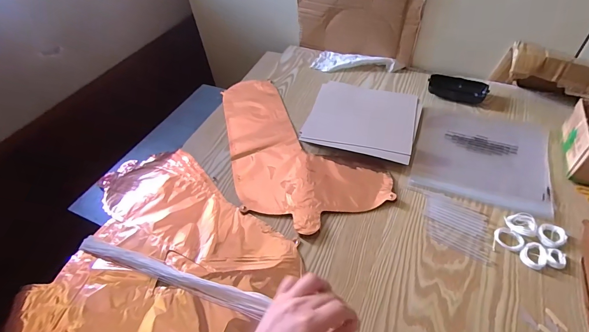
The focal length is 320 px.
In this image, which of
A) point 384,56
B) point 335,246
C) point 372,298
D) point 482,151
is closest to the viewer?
point 372,298

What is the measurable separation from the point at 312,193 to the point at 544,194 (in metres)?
0.35

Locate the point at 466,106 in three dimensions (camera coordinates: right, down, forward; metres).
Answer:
(0.345, -0.120, 0.644)

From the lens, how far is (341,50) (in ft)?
2.62

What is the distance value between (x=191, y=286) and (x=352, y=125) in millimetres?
395

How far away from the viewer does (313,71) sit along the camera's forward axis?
76.2 cm

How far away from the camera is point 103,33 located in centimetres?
100.2

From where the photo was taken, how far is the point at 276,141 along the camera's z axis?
61.4 cm

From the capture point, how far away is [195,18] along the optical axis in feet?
3.29

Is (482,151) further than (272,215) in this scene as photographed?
Yes

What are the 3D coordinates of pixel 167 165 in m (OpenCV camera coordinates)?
(-0.236, -0.001, 0.593)

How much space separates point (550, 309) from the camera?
1.273ft

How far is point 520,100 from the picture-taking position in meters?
0.63

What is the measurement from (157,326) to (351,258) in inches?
10.62

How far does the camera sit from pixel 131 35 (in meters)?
1.12

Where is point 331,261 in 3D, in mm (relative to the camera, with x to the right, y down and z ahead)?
(52, 133, 445)

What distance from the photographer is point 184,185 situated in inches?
21.70

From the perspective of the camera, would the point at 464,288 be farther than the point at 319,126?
No

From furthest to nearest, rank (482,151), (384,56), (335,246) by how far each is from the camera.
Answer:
(384,56) → (482,151) → (335,246)

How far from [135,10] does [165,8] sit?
4.75 inches

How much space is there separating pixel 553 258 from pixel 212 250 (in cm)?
46.1

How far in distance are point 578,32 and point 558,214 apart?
14.25 inches
